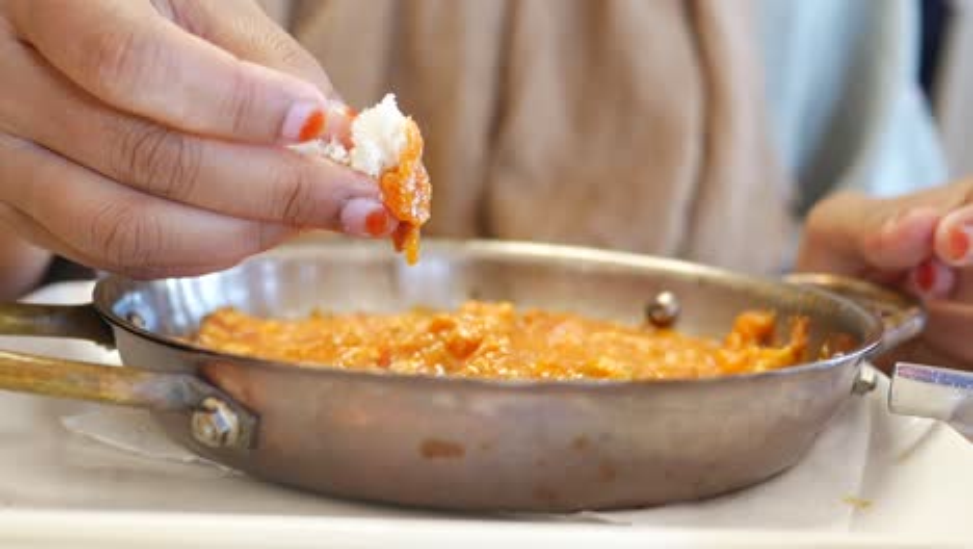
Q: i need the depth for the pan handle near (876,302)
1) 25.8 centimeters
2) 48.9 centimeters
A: 2) 48.9 centimeters
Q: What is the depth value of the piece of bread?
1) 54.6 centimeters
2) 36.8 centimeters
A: 2) 36.8 centimeters
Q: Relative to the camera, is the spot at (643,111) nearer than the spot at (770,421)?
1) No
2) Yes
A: 1) No
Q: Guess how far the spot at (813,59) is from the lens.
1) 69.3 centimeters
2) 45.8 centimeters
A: 1) 69.3 centimeters
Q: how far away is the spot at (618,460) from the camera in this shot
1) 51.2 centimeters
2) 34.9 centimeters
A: 2) 34.9 centimeters
